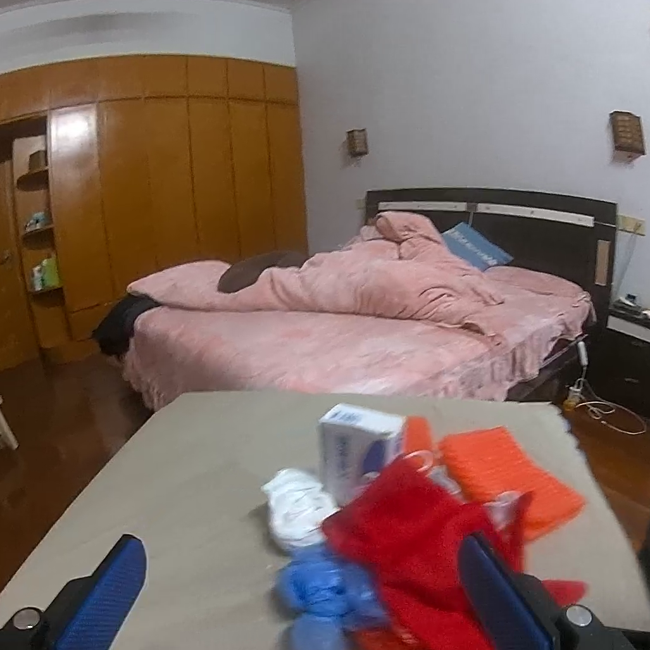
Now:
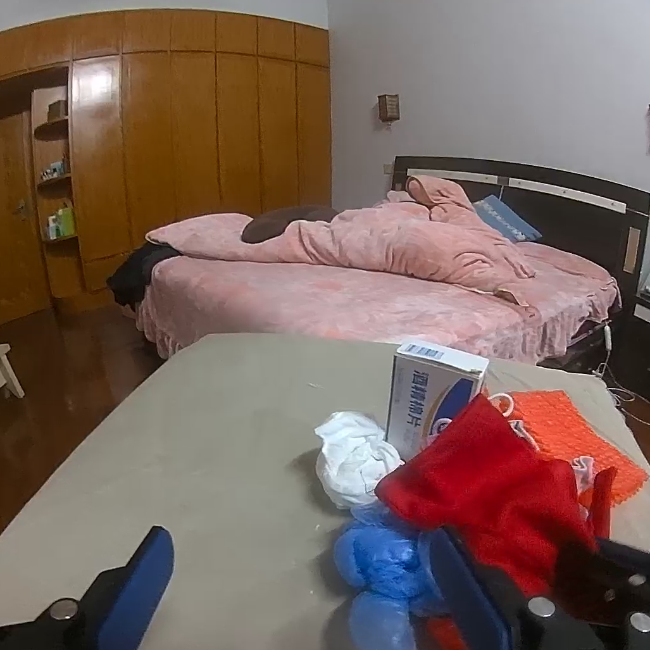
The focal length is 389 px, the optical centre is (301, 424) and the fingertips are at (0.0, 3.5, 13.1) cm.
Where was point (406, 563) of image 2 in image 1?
[335, 588]
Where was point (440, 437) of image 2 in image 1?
[365, 489]
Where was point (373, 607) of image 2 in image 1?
[310, 624]
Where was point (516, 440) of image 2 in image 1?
[432, 489]
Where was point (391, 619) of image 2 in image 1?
[323, 632]
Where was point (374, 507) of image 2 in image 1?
[312, 548]
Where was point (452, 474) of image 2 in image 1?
[377, 519]
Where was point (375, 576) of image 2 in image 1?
[310, 600]
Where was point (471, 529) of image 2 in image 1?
[392, 566]
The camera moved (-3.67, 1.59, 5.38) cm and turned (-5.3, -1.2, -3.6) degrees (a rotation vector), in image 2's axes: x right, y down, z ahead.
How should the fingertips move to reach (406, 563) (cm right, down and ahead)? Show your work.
Same point in image 1: (335, 588)
Lens distortion: too large to triangulate
Estimated depth ≈ 17.8 cm
Right of the camera ≈ 5.2 cm
Down from the camera ≈ 6.9 cm
Offset = (right, down, depth) - fingertips = (5.2, 6.9, 17.8) - (0.0, 3.5, 13.1) = (5.2, 3.4, 4.7) cm
Between the fingers? no
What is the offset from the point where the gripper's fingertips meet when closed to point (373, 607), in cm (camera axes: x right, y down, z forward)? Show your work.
Same point in image 1: (310, 624)
Lens distortion: too large to triangulate
Estimated depth ≈ 16.7 cm
Right of the camera ≈ 3.4 cm
Down from the camera ≈ 8.7 cm
Offset = (right, down, depth) - fingertips = (3.4, 8.7, 16.7) - (0.0, 3.5, 13.1) = (3.4, 5.2, 3.6) cm
Between the fingers? no
